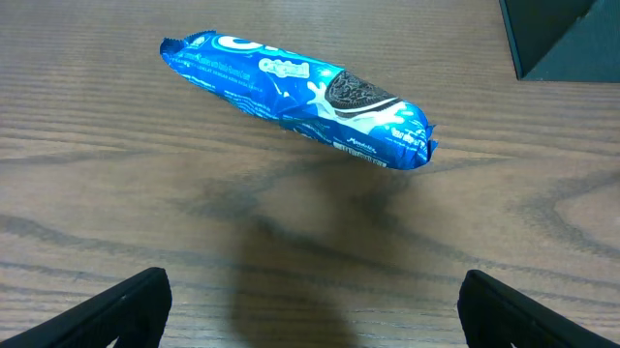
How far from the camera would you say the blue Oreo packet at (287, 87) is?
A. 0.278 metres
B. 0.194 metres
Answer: B
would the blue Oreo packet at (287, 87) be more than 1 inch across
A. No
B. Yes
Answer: B
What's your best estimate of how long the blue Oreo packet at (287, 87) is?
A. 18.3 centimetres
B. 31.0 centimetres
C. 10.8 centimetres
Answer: A
